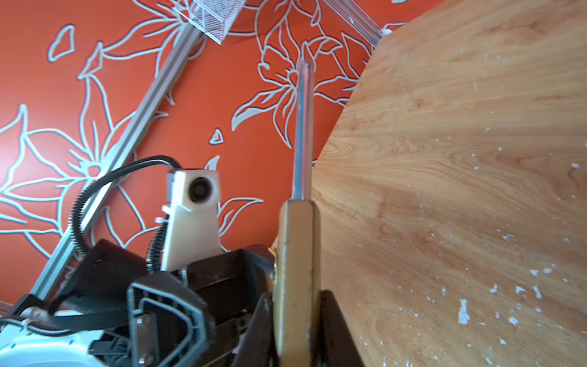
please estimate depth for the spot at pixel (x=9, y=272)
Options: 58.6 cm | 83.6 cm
58.6 cm

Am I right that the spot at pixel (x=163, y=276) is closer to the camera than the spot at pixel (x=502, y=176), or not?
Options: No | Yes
Yes

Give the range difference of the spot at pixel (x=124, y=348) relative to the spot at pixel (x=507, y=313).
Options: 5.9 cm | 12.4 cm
5.9 cm

